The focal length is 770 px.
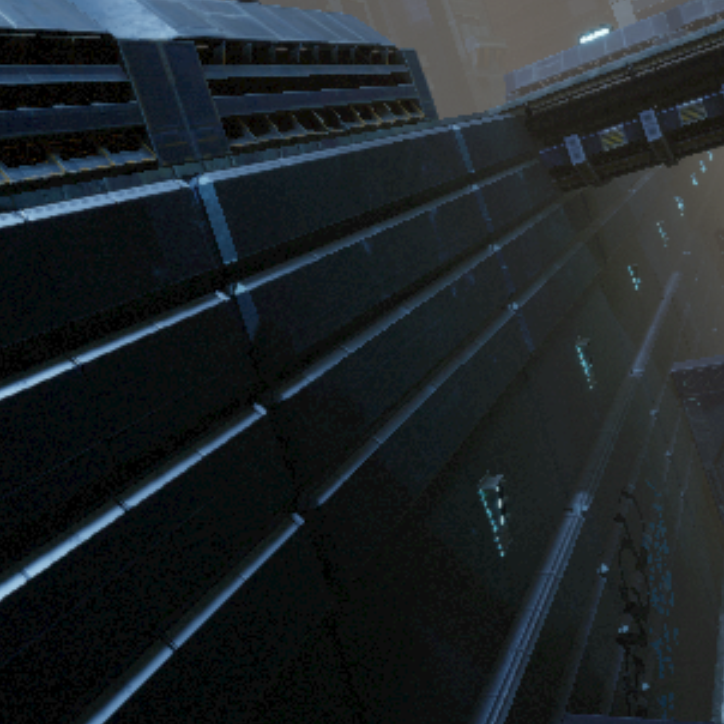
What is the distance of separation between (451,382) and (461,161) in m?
3.54

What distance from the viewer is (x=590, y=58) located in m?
26.3

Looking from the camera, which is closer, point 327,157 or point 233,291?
point 233,291

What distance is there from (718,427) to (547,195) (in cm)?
860

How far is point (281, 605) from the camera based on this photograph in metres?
6.05

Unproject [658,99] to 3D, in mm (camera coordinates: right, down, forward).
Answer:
(5160, -4614, 13061)

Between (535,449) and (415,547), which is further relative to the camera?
(535,449)

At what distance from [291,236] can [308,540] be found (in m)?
2.58

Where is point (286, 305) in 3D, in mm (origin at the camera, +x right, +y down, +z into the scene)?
(-671, -522, 6698)

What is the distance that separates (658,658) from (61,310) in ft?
39.3

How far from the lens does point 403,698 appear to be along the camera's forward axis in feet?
24.9

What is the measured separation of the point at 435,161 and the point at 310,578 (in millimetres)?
5845

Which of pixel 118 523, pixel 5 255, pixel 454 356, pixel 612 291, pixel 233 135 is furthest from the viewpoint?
pixel 612 291

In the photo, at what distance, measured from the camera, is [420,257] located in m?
9.12

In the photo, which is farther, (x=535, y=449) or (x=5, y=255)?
(x=535, y=449)

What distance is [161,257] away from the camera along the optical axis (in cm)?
550

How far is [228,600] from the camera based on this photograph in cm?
560

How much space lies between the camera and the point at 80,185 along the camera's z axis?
547cm

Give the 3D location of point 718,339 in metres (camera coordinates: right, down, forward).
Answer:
(12.21, -1.00, 27.50)

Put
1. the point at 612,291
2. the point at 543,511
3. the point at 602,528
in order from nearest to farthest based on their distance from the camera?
the point at 543,511 < the point at 602,528 < the point at 612,291

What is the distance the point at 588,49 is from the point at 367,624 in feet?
81.4

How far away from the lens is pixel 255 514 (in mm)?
5956

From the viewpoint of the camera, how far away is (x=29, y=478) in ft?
14.4
